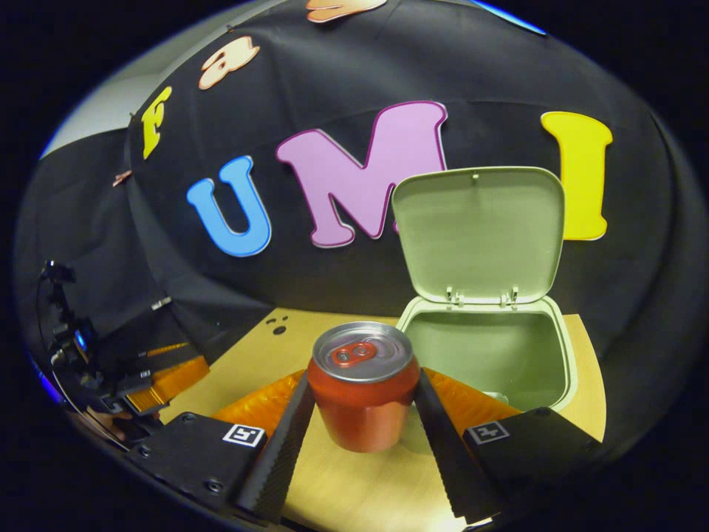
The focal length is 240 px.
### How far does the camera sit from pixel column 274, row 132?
16.2 in.

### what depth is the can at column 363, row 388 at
4.0 in.

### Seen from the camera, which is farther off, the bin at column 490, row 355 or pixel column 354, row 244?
Pixel column 354, row 244.

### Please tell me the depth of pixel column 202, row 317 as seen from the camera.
32.7 in.

